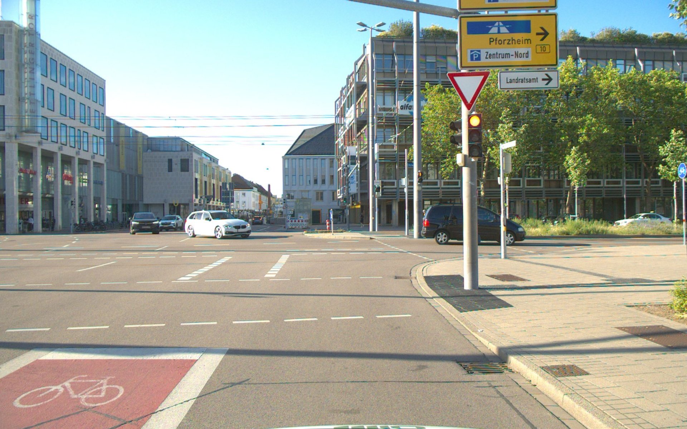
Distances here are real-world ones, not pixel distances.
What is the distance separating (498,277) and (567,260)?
15.8 feet

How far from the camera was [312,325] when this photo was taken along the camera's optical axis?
782cm

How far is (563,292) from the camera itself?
1025cm

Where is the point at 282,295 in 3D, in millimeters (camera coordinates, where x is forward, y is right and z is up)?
(10498, -1204, -1461)

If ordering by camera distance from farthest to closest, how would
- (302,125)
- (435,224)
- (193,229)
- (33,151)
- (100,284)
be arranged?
(33,151) → (302,125) → (193,229) → (435,224) → (100,284)

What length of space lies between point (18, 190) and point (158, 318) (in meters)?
61.6

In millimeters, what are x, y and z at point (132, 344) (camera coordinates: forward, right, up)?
(6623, -2481, -1453)

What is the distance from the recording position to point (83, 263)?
56.7ft

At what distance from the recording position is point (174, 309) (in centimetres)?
896

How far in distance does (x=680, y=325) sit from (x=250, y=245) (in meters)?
19.8

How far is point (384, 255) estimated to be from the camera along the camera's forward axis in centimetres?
1984

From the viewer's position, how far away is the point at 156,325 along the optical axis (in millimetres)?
7715

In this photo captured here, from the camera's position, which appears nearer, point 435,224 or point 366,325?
point 366,325

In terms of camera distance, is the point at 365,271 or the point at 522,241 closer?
the point at 365,271

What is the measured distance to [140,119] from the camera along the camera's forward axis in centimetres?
3314

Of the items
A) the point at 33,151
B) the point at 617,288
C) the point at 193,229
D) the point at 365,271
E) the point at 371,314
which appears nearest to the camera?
the point at 371,314

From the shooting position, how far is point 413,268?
50.5 ft

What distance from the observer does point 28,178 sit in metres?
69.4

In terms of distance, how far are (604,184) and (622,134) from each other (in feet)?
33.2

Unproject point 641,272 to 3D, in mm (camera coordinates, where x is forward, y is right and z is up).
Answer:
(13355, 6766, -1347)

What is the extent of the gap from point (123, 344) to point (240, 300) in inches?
132

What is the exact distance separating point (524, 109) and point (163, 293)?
2482 inches

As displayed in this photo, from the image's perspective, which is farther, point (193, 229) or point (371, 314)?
point (193, 229)
